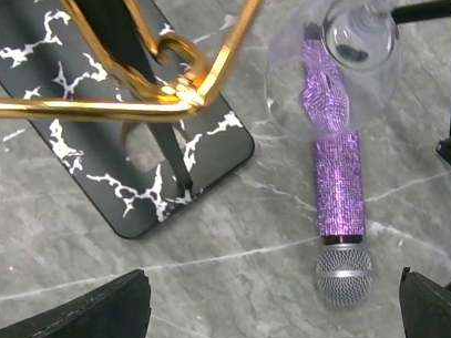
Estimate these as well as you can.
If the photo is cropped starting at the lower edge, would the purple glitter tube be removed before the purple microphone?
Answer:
no
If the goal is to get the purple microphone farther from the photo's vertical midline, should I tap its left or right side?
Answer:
left
